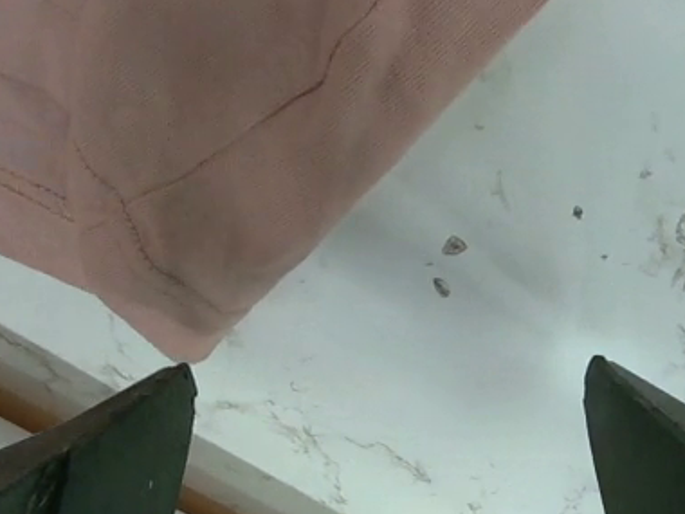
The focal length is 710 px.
The camera sees the spot at x=595, y=460 at a depth of fourteen centimetres.
In this photo, of the spot at x=361, y=85 and the spot at x=289, y=469, the one closer to the camera is the spot at x=361, y=85.
The distance from the camera to the spot at x=119, y=473 is eleven centimetres.
The spot at x=482, y=289 appears at a camera distance of sixteen centimetres.
The spot at x=289, y=469 and the spot at x=258, y=312 are six centimetres apart.
The picture puts the spot at x=258, y=312 at a depth of eighteen centimetres.
The spot at x=235, y=321 sits seventeen centimetres from the camera.
The estimated distance from the spot at x=595, y=460 to the spot at x=361, y=85 is eight centimetres.
